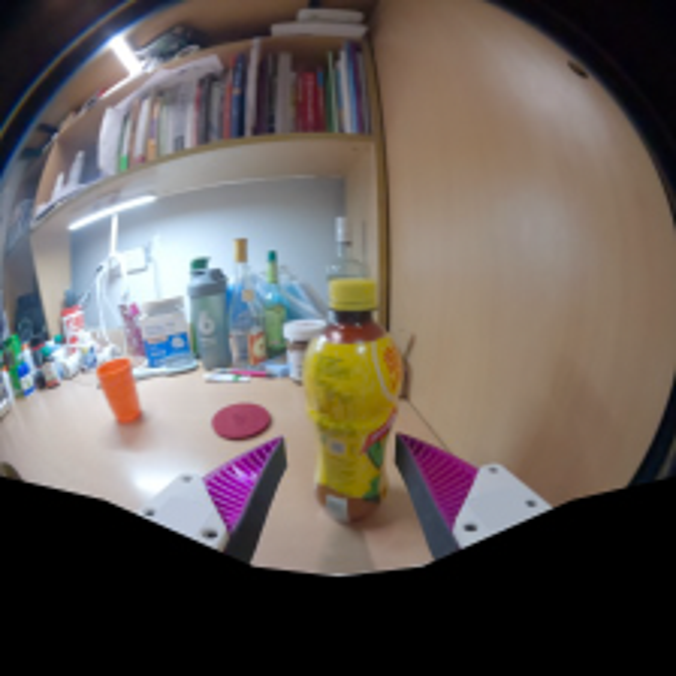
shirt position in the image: Can't see any shirt
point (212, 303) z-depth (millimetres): 497
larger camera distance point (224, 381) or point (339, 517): point (224, 381)
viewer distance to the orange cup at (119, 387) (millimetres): 296
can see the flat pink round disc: Yes
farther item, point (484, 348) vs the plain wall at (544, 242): point (484, 348)
